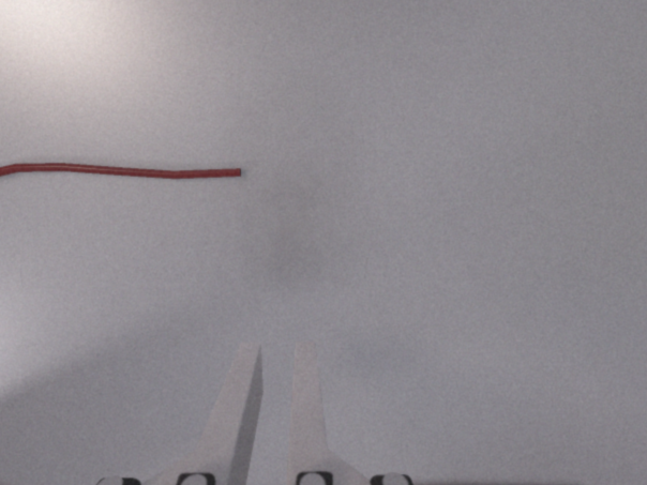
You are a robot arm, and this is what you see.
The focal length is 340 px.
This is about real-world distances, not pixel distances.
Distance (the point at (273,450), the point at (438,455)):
9.3 centimeters
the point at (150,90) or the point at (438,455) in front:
the point at (150,90)
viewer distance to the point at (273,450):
18.6 centimeters
